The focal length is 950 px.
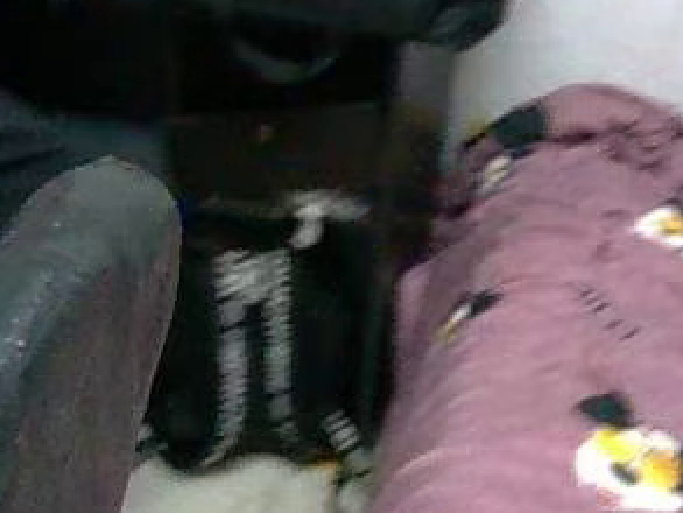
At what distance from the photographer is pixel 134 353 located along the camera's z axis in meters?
0.090

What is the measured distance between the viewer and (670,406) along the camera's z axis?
2.637 feet

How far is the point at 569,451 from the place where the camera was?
0.754m

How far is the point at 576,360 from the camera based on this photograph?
34.17 inches

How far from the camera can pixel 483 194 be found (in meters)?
1.261

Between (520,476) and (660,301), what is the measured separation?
0.329 meters

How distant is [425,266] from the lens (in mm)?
1306

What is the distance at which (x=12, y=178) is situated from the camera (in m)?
0.907

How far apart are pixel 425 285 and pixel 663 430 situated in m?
0.531

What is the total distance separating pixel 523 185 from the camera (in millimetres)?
1214

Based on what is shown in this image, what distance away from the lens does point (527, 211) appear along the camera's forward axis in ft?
3.766

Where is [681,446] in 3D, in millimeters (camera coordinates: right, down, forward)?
(275, 153, 756)

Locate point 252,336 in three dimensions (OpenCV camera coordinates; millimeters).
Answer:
(-113, 103, 1262)

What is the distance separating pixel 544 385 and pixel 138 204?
78.0cm

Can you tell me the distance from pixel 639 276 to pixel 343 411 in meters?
0.496

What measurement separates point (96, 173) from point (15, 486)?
0.036m

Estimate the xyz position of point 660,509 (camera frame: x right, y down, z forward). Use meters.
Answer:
(0.235, 0.185, 0.693)
